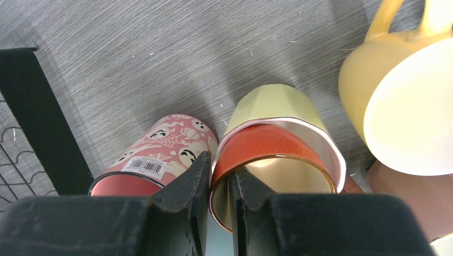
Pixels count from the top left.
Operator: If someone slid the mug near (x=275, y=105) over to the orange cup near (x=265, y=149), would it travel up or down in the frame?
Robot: Down.
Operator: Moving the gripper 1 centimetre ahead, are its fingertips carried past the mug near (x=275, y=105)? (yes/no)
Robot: No.
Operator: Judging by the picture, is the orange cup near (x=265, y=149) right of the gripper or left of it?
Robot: Right.
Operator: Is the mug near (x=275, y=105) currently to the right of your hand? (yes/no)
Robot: Yes.
